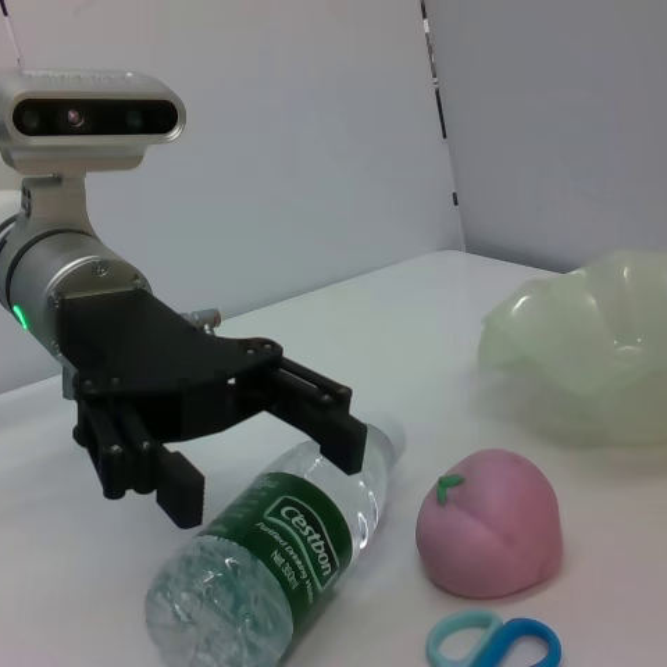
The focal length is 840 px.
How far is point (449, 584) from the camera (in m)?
0.367
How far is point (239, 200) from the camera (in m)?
0.870
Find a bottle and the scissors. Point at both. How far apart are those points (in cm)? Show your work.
Bottle: at (228, 603), depth ≈ 32.9 cm
Scissors: at (500, 635), depth ≈ 32.9 cm
Difference across the image ≈ 10.6 cm
Depth difference = 32.9 − 32.9 = 0.0 cm
Straight-line distance = √(difference across the image² + depth difference²) = √(10.6² + 0.0²) = 10.6 cm
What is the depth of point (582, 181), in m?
0.712
